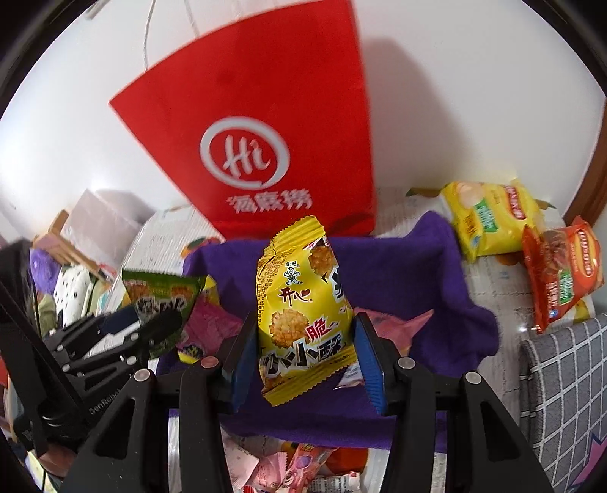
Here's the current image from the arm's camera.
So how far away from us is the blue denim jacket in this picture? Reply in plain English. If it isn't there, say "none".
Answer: none
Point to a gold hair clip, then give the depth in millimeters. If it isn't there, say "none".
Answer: none
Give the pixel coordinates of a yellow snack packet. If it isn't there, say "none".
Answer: (304, 319)
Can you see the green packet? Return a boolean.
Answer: True
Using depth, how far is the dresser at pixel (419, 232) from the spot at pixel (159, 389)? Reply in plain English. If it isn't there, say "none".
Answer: none
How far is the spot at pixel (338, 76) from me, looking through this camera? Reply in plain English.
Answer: The spot at pixel (338, 76) has a depth from the camera of 119 mm.
